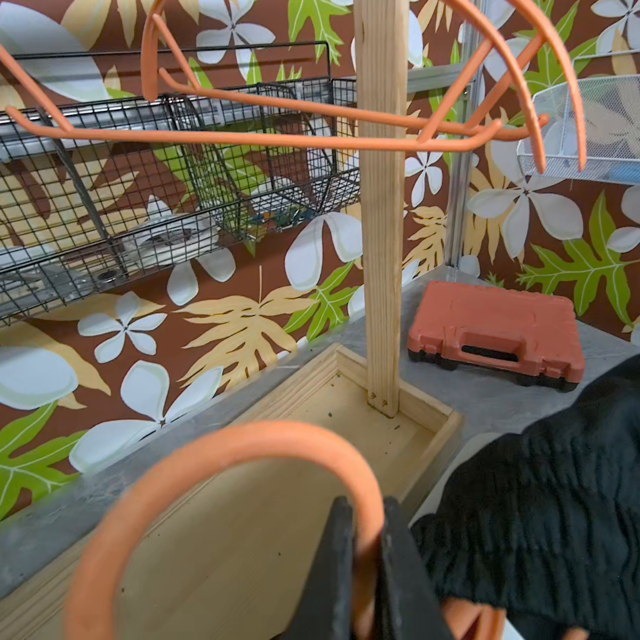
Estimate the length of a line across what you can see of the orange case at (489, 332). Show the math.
Actual size ≈ 26.0 cm
Edges: (414, 322), (580, 346)
Size in the image = √((580 - 414)² + (346 - 322)²) = 168 px
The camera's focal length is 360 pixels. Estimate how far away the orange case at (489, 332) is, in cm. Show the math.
Depth = focal length · actual size / size in the image = 360 · 26.0 / 168 = 55.7 cm
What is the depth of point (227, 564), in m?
0.391
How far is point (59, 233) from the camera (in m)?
0.395
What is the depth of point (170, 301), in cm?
50.9
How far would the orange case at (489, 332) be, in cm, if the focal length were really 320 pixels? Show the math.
Depth = focal length · actual size / size in the image = 320 · 26.0 / 168 = 49.5 cm
